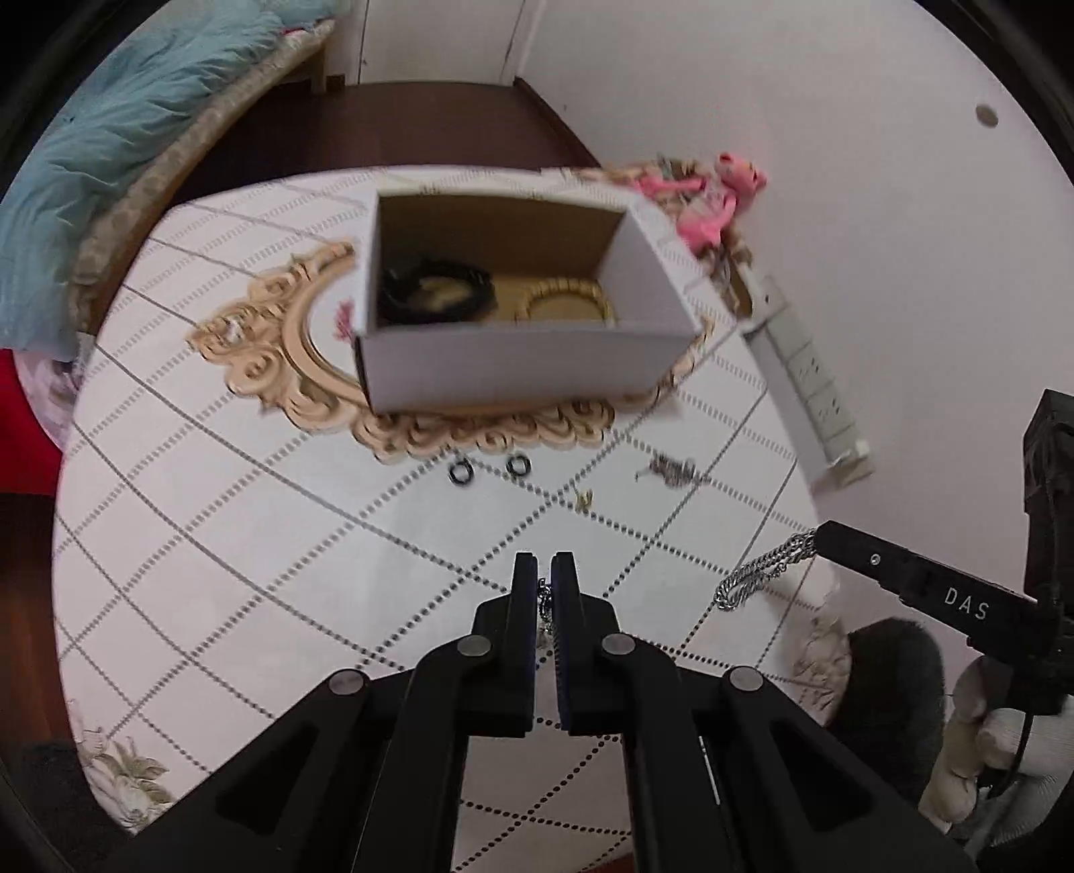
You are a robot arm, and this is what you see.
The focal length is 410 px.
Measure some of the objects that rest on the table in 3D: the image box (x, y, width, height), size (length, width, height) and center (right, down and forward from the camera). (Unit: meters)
1. white cardboard box: [348, 183, 353, 230], [0.369, 0.203, 0.071], [0.034, -0.136, 0.278] m

